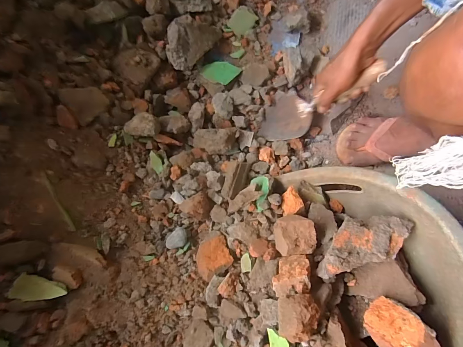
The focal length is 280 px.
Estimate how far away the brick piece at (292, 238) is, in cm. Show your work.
Edges: (273, 235), (316, 235)
Real size ≈ 6.9 cm
Apparent size = 316 - 273 = 43 px
Depth = focal length × real size / apparent size = 280 × 6.9 / 43 = 44.9 cm
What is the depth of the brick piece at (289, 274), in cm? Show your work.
Edges: (291, 255), (291, 295)
Real size ≈ 6.0 cm
Apparent size = 295 - 255 = 40 px
Depth = focal length × real size / apparent size = 280 × 6.0 / 40 = 42.0 cm
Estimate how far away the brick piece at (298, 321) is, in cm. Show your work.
Edges: (298, 294), (298, 342)
Real size ≈ 6.9 cm
Apparent size = 342 - 294 = 48 px
Depth = focal length × real size / apparent size = 280 × 6.9 / 48 = 40.2 cm
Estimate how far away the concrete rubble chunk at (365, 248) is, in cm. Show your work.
Edges: (323, 256), (413, 225)
Real size ≈ 15.0 cm
Apparent size = √((413 - 323)² + (256 - 225)²) = 95 px
Depth = focal length × real size / apparent size = 280 × 15.0 / 95 = 44.2 cm
